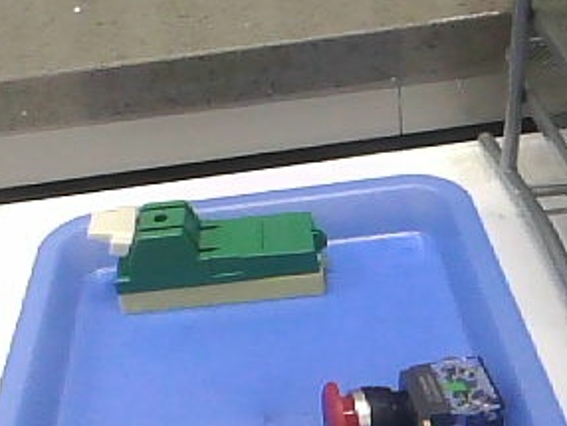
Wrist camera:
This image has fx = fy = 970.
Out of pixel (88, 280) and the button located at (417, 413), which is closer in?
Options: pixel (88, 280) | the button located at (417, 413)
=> the button located at (417, 413)
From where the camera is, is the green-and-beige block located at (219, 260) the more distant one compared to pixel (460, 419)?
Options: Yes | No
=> Yes
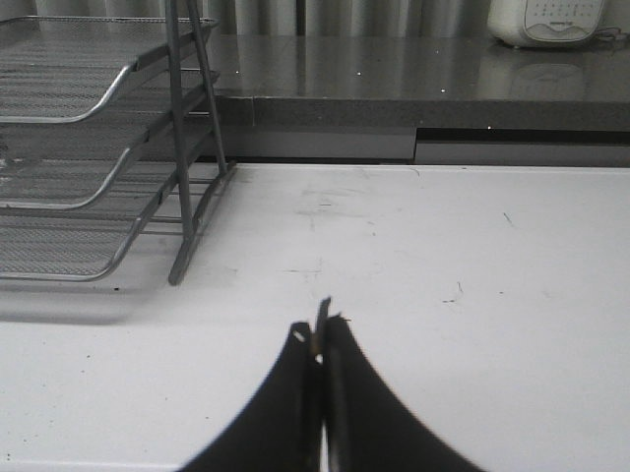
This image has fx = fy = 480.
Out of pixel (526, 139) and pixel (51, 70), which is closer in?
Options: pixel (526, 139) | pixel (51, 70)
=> pixel (51, 70)
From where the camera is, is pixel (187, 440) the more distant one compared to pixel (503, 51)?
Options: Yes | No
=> No
